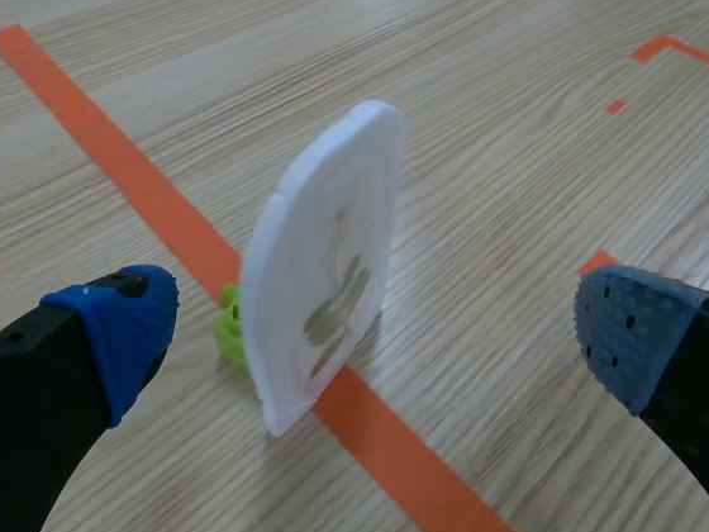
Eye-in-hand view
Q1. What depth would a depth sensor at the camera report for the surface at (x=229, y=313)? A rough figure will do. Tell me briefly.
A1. The depth is 16 centimetres.

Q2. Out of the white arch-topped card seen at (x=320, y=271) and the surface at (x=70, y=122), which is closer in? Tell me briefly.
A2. The white arch-topped card seen at (x=320, y=271) is nearer the lens.

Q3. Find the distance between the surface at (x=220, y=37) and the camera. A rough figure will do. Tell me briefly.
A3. The surface at (x=220, y=37) sits about 28 centimetres away.

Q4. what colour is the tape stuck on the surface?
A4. the tape is orange.

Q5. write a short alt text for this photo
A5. a gripper's two fingers open on either side of a thin white panel standing on a wood-grain surface.

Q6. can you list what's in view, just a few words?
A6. white upright panel, green object, tape strips, wood-grain surface, two gripper fingers

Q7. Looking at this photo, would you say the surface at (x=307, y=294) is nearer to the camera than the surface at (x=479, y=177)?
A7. Yes

